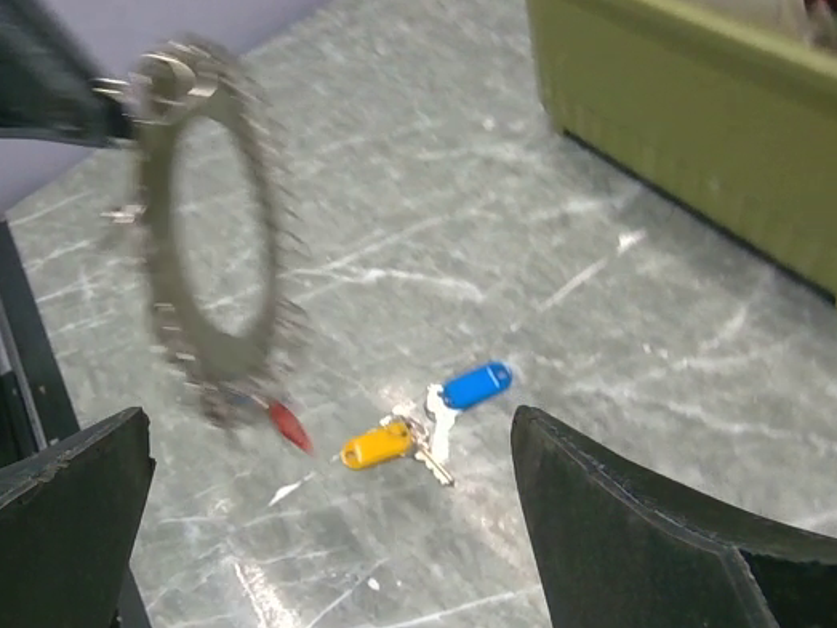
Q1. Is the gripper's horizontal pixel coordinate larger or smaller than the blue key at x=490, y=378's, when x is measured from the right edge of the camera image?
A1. larger

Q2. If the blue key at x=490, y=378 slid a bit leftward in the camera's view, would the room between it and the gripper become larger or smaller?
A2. smaller

